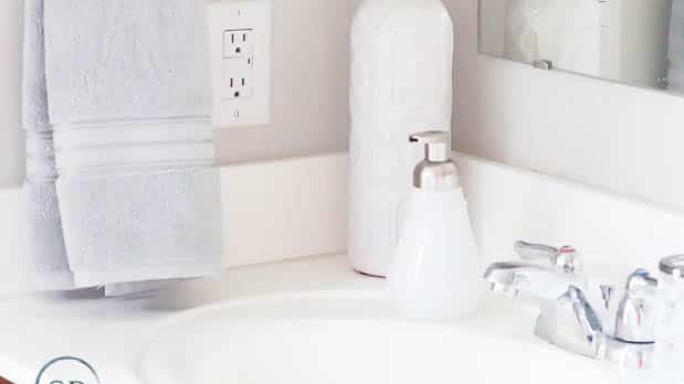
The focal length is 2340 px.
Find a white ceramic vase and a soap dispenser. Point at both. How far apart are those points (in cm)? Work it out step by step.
White ceramic vase: at (393, 103), depth ≈ 211.0 cm
Soap dispenser: at (437, 240), depth ≈ 197.9 cm
Difference in the image plane ≈ 11.0 cm
Depth difference = 211.0 - 197.9 = 13.1 cm
Total distance = √(difference in the image plane² + depth difference²) = √(11.0² + 13.1²) = 17.1 cm
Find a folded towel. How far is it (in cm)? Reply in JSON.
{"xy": [116, 98], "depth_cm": 199.1}
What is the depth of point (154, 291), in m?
2.048
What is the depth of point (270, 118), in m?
2.192
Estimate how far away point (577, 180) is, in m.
2.089
